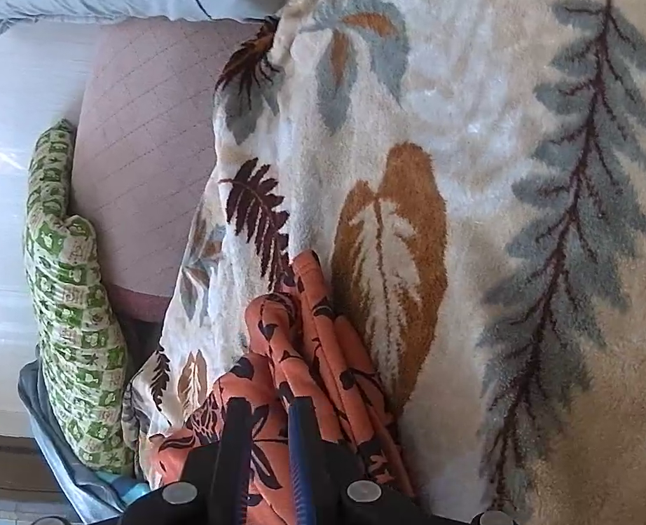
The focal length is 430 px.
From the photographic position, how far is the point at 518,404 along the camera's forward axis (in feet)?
0.458

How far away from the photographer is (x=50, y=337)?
58.4cm

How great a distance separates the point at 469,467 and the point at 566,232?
99mm

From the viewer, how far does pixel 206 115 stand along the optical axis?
49.3 cm

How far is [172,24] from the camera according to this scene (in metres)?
0.418

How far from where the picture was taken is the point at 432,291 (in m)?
0.206

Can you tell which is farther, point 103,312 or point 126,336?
point 126,336

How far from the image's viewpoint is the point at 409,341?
21.9 centimetres

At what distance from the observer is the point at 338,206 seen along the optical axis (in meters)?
0.289

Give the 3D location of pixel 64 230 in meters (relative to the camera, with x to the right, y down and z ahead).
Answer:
(-0.346, -0.048, 0.507)

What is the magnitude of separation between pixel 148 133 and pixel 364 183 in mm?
355

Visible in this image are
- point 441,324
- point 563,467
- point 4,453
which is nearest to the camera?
point 563,467

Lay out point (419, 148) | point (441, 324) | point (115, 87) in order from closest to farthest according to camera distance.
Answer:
point (441, 324) → point (419, 148) → point (115, 87)

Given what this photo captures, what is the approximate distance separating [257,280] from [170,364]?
32.9 cm

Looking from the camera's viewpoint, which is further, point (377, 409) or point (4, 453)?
point (4, 453)

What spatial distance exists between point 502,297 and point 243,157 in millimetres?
283

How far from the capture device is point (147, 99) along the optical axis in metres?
0.475

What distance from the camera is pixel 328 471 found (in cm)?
8.7

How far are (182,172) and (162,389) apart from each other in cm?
32.8

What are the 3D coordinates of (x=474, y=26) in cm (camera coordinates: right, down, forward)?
(8.0, -11.9, 18.6)

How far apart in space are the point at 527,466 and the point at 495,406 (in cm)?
2.9

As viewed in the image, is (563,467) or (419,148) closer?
(563,467)

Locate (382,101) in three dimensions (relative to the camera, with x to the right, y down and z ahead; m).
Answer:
(0.039, -0.098, 0.251)
